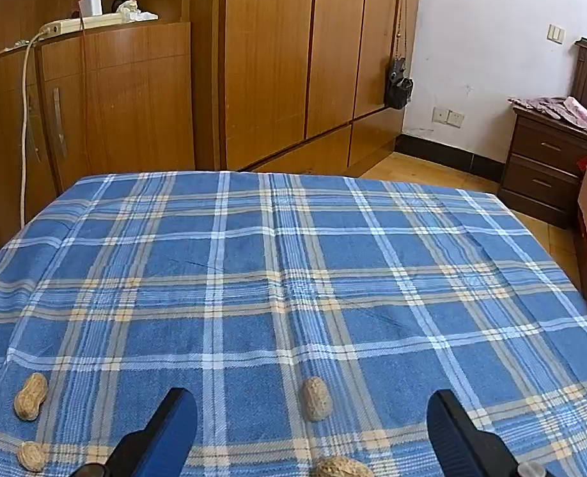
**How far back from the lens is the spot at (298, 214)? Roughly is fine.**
Approximately 16 inches.

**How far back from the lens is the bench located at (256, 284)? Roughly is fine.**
Approximately 12 inches.

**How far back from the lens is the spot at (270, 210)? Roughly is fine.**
Approximately 16 inches.

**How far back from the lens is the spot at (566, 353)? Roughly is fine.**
Approximately 9 inches.

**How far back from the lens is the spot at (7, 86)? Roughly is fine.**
Approximately 25 inches.

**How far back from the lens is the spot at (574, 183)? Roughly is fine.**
Approximately 60 inches.

